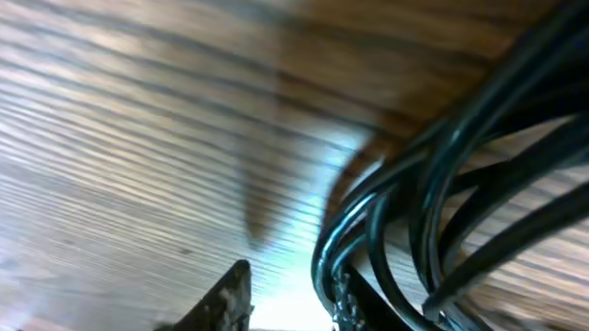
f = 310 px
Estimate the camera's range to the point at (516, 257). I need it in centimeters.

~7.3 cm

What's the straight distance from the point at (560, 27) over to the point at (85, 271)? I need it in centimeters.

~19.5 cm

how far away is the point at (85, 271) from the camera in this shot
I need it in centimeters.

~15.5 cm

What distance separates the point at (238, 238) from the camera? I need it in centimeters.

~9.9 cm

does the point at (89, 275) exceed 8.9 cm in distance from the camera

Yes

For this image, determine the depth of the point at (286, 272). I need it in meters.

~0.105 m

